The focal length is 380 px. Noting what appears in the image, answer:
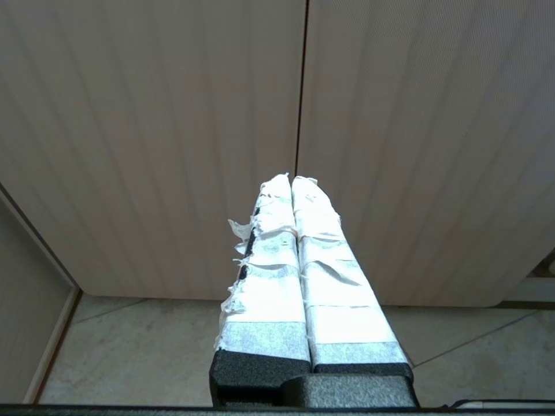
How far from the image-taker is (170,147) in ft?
1.522

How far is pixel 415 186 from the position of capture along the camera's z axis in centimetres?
51.6

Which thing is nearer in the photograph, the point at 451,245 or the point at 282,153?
the point at 282,153

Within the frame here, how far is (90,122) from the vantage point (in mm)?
435

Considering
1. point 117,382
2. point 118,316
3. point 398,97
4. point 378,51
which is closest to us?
point 378,51

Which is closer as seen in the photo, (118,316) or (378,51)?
(378,51)

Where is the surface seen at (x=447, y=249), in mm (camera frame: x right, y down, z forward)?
(278, 69, 627)

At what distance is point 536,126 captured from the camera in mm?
440

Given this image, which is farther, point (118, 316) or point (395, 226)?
point (118, 316)

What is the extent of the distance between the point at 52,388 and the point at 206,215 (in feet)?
1.604

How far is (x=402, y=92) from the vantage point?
1.333ft

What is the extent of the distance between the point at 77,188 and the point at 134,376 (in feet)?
1.338

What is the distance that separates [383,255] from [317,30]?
40.2 cm

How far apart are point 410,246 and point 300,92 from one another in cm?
34.4

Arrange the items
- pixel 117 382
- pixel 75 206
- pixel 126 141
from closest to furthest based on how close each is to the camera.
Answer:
pixel 126 141 → pixel 75 206 → pixel 117 382

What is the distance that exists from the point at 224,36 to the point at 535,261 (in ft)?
2.031

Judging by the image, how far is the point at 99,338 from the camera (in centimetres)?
76.4

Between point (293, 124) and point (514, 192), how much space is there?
0.323 metres

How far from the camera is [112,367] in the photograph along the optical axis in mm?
725

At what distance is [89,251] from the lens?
25.36 inches

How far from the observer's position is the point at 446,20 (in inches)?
13.79

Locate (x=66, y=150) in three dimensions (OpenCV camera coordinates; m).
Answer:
(-0.271, -0.074, 0.467)

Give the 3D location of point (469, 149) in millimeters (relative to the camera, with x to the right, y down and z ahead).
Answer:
(232, -71, 465)
